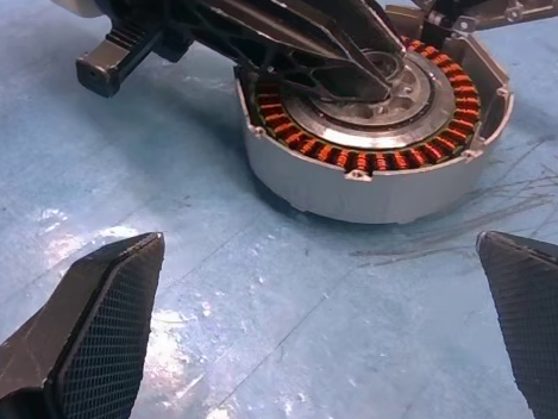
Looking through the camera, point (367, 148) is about 15 cm away.
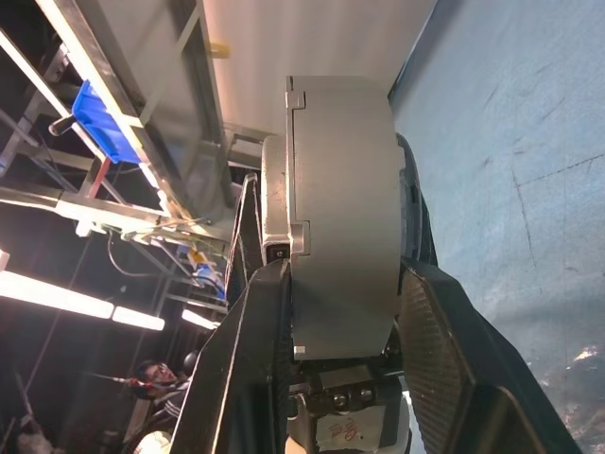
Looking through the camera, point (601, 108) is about 19 cm away.
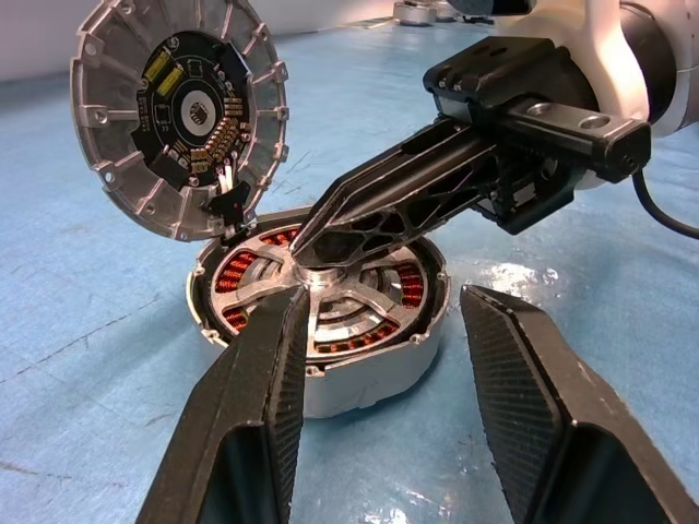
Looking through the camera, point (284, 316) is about 9 cm away.
